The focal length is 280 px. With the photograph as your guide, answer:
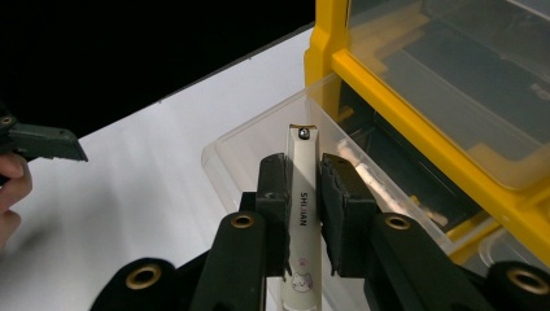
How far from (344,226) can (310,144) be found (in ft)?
0.100

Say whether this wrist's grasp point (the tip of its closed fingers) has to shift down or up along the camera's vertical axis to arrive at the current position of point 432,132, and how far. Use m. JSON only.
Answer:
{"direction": "up", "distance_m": 0.019}

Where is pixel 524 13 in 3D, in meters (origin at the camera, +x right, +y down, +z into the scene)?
(0.075, -0.043, 0.084)

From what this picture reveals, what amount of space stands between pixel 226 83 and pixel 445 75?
0.858 feet

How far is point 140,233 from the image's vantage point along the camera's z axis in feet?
0.827

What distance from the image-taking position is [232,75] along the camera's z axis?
34.3 centimetres

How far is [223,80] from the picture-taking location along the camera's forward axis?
0.341m

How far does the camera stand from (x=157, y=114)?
32.6 cm

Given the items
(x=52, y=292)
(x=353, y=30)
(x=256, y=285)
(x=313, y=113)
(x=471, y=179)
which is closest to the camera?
(x=256, y=285)

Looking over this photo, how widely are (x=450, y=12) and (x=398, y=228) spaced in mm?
88

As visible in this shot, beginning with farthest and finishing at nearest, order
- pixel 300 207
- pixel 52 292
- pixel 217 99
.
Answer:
pixel 217 99
pixel 52 292
pixel 300 207

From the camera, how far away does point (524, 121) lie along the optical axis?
0.096m

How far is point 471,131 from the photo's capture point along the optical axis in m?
0.115

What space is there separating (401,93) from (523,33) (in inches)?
2.16

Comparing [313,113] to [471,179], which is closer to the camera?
[471,179]

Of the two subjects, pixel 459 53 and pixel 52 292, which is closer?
pixel 459 53

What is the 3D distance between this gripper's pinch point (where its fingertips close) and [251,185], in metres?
0.056

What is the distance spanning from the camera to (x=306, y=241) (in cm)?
8.4

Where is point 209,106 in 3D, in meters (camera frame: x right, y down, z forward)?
(-0.073, -0.056, 0.320)

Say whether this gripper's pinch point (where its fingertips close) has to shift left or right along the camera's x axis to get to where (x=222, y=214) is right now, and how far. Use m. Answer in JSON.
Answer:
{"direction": "left", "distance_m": 0.055}

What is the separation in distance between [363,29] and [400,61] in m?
0.027

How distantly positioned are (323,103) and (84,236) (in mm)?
245

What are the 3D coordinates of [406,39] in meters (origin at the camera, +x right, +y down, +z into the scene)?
(0.059, -0.052, 0.125)

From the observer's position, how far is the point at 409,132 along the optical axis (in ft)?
0.450

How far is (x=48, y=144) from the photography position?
0.182 metres

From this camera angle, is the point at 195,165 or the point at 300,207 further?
the point at 195,165

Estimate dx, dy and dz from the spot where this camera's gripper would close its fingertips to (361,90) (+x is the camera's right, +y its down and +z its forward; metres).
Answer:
(0.040, -0.045, 0.044)
